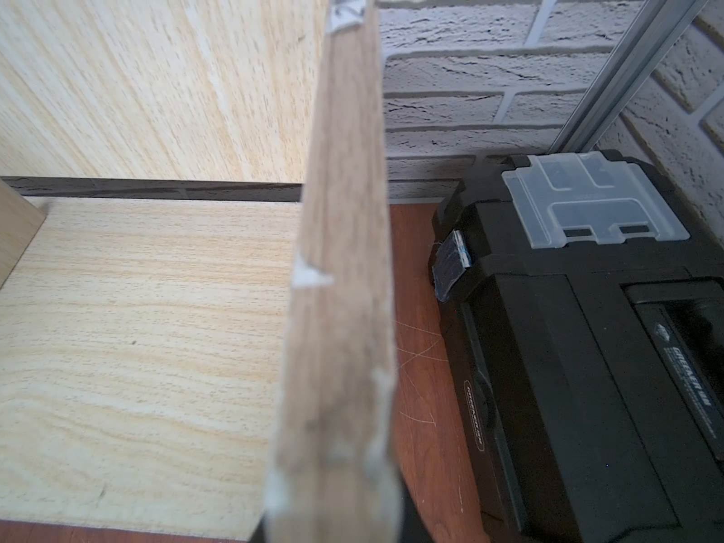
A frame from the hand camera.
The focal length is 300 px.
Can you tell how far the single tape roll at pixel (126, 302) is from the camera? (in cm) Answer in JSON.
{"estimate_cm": null}
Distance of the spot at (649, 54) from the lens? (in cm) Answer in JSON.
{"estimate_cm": 33.9}
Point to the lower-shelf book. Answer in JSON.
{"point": null}
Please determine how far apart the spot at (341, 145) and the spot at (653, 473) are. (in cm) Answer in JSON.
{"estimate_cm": 25.3}
